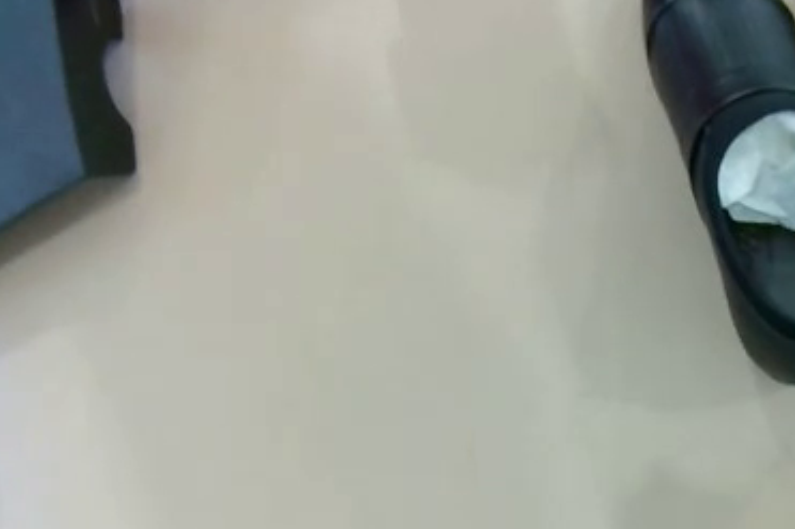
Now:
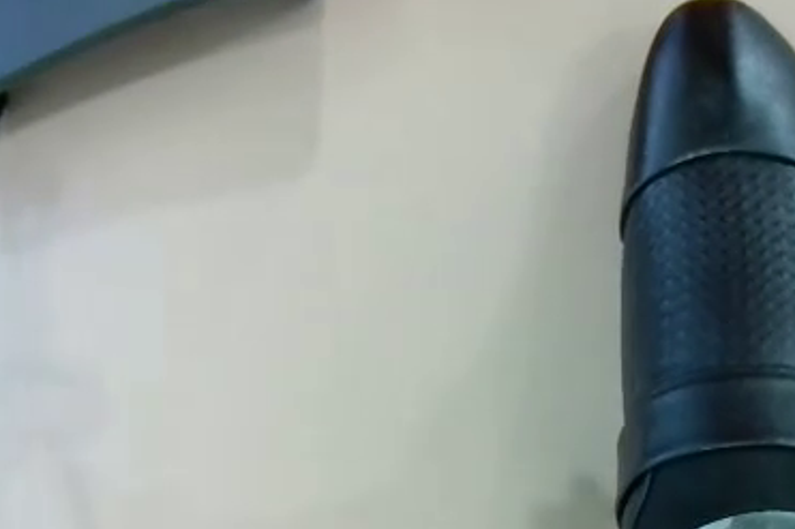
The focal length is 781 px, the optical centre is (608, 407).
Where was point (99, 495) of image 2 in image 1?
[48, 523]
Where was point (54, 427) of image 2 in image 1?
[14, 484]
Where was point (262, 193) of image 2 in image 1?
[120, 304]
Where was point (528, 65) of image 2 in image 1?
[254, 194]
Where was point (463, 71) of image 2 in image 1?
[220, 206]
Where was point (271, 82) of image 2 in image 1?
[116, 233]
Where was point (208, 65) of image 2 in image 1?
[79, 228]
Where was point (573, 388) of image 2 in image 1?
[303, 386]
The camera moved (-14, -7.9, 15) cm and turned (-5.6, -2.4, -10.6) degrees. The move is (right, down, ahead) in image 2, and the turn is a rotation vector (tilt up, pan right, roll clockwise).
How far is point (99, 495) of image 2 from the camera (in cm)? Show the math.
Match in image 1: (48, 523)
Lens distortion: too large to triangulate
Depth by eye ≈ 32.9 cm
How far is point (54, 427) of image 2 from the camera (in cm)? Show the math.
Match in image 1: (14, 484)
Lens distortion: too large to triangulate
Depth by eye ≈ 33.1 cm
